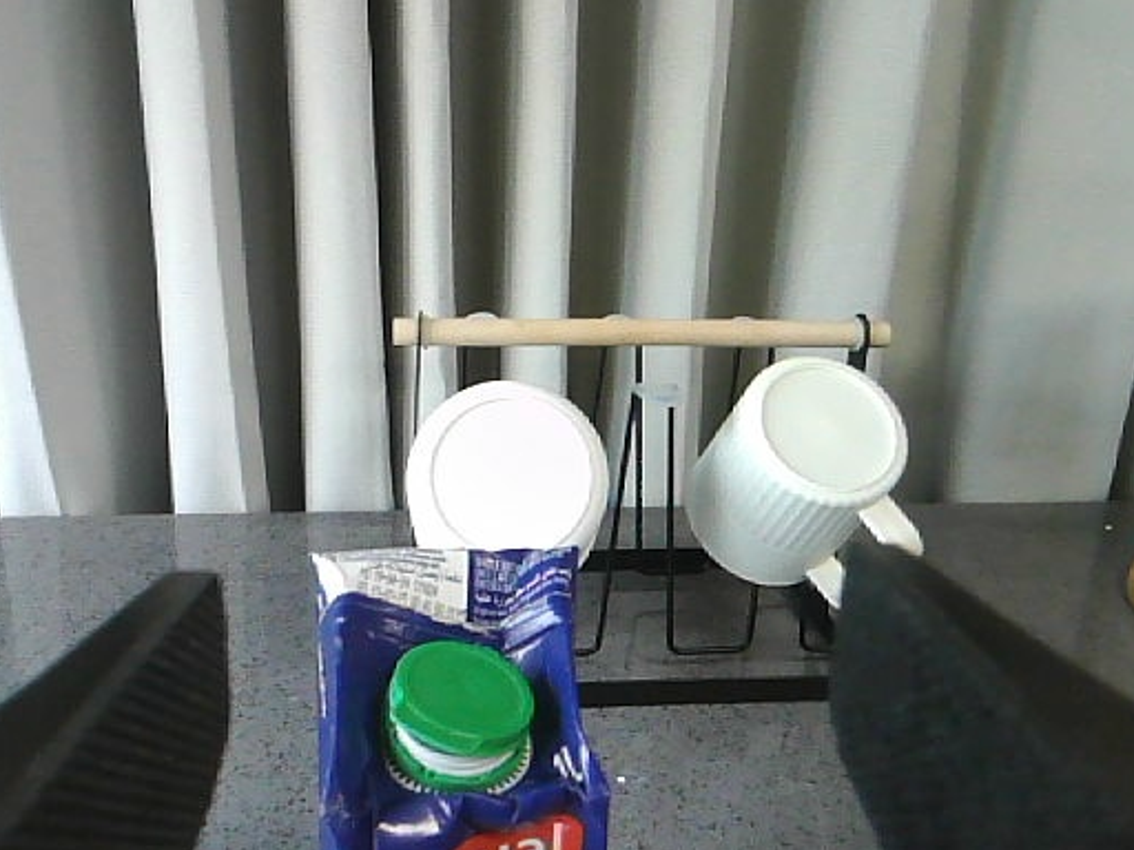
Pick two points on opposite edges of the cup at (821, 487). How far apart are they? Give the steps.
True size: about 11.6 cm
Endpoints: (756, 584), (885, 393)
Apparent size = sqrt((885 - 756)^2 + (584 - 393)^2) = 230 px
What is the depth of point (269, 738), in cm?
50.2
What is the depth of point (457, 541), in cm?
44.8
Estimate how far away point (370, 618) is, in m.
0.242
